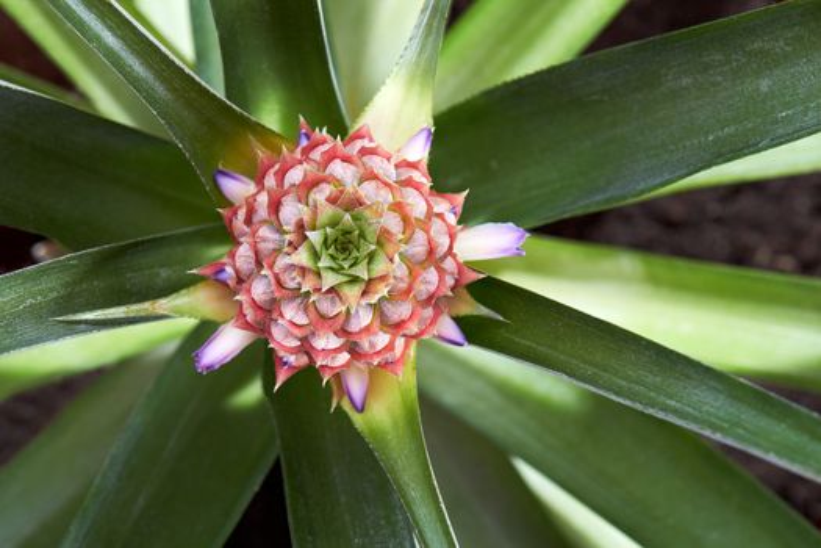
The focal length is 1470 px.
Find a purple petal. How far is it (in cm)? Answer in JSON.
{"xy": [490, 241], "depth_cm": 39.5}
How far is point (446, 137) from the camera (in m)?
0.467
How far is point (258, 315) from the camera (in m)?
0.382
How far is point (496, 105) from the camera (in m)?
0.457
